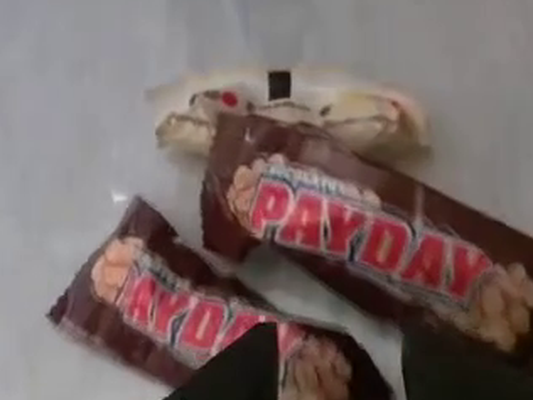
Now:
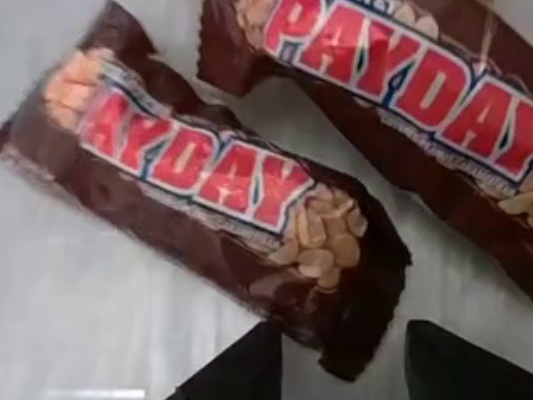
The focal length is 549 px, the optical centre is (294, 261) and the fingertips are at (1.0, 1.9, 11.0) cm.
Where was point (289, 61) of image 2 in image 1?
[272, 238]
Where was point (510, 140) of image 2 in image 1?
[452, 274]
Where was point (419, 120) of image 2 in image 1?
[379, 268]
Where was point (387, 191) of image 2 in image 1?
[368, 318]
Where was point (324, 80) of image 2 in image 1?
[301, 248]
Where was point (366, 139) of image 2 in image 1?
[342, 284]
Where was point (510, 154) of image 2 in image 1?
[454, 284]
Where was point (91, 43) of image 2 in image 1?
[126, 231]
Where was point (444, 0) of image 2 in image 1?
[380, 177]
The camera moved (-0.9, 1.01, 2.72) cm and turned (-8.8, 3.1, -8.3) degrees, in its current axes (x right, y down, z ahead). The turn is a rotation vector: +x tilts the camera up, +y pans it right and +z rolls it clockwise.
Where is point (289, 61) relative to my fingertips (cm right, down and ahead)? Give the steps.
Match in image 1: (272, 238)
Lens distortion: small
With the camera's turn undone = (272, 238) rotated by (8.8, -3.1, 8.3) degrees = (251, 147)
Shift in y = 147 - 61 = 86 px
Pixels from centre = 147 - 261 = -114 px
Depth = (focal length * move down - pixels from centre * move ahead) / shift = (549 * 1.01 - (-114) * 2.72) / 86 = (554.49 - (-310.08)) / 86 = 864.57 / 86 = 10.1 cm
Right of the camera = (x - centre x) * depth / focal length = (289 - 294) * 10.1 / 549 = -0.1 cm
Down from the camera = (y - centre y) * depth / focal length = (61 - 261) * 10.1 / 549 = -3.7 cm
Offset = (right, down, depth) - fingertips = (-0.1, -3.7, 10.1) - (1.0, 1.9, 11.0) = (-1.1, -5.6, -0.9) cm
If I closed now, would that point be between the fingertips? no
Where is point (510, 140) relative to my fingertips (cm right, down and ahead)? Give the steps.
Match in image 1: (452, 274)
Lens distortion: small
With the camera's turn undone = (452, 274) rotated by (8.8, -3.1, 8.3) degrees = (424, 210)
Shift in x = 424 - 510 = -86 px
Pixels from centre = 424 - 294 = 130 px
Depth = (focal length * move right - pixels from centre * move ahead) / shift = (549 * (-0.9) - 130 * 2.72) / (-86) = (-494.1 - 353.6) / (-86) = -847.7 / (-86) = 9.9 cm
Right of the camera = (x - centre x) * depth / focal length = (510 - 294) * 9.9 / 549 = 3.9 cm
Down from the camera = (y - centre y) * depth / focal length = (140 - 261) * 9.9 / 549 = -2.2 cm
Offset = (right, down, depth) - fingertips = (3.9, -2.2, 9.9) - (1.0, 1.9, 11.0) = (2.9, -4.1, -1.1) cm
If I closed now, would that point be between the fingertips? no
